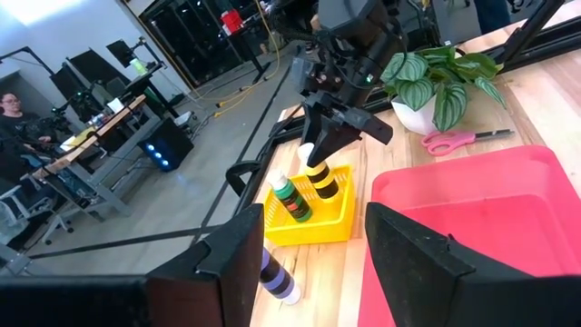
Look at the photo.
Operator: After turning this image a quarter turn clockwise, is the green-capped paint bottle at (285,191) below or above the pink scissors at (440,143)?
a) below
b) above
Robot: b)
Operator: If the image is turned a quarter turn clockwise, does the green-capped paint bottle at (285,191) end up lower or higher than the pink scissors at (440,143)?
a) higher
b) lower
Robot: a)
